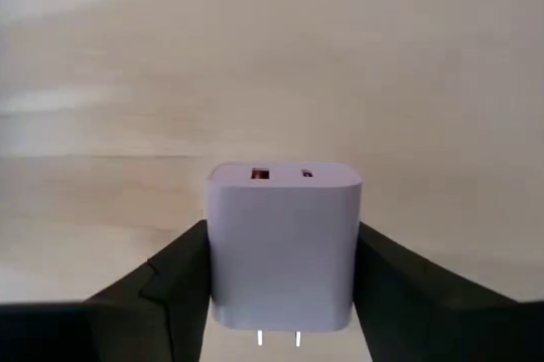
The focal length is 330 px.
**Question:** Measure the width of the white USB charger block from the image. Answer in centimeters. Answer in JSON.
**Answer:** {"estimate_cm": 3.8}

